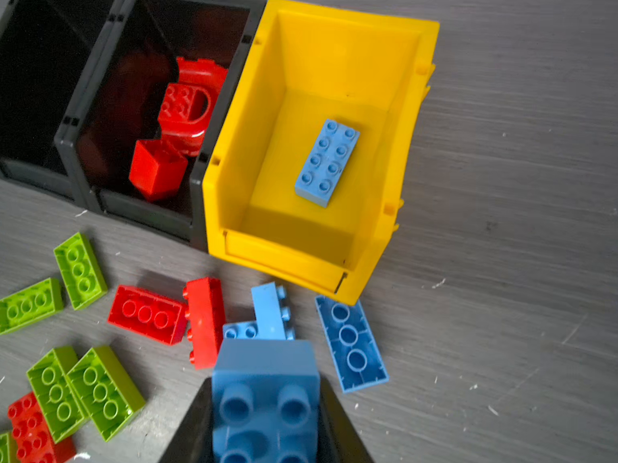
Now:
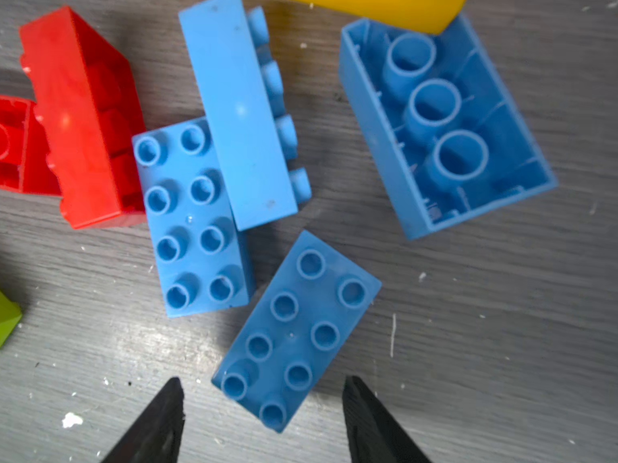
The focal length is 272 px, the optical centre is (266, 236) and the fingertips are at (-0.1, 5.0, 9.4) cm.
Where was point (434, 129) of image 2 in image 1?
[347, 347]
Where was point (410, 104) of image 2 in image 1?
[339, 334]
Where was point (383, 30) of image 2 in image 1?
[330, 300]
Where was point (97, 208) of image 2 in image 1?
[209, 360]
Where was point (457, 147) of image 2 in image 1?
[355, 356]
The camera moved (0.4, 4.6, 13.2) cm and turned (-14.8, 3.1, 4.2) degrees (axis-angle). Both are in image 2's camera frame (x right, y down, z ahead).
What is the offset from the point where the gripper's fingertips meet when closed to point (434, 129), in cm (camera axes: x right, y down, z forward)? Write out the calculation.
Match in image 1: (347, 347)
Lens distortion: small, but non-square pixels can throw off triangulation
Estimated depth ≈ 7.7 cm
Right of the camera ≈ 4.8 cm
Down from the camera ≈ -2.8 cm
Offset = (right, down, depth) - fingertips = (4.8, -2.8, 7.7) - (-0.1, 5.0, 9.4) = (4.9, -7.8, -1.7) cm
Between the fingers? no
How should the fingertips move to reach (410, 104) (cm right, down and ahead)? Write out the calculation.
Match in image 1: (339, 334)
Lens distortion: small, but non-square pixels can throw off triangulation
Estimated depth ≈ 7.8 cm
Right of the camera ≈ 4.2 cm
Down from the camera ≈ -3.6 cm
Offset = (right, down, depth) - fingertips = (4.2, -3.6, 7.8) - (-0.1, 5.0, 9.4) = (4.3, -8.6, -1.6) cm
Between the fingers? no
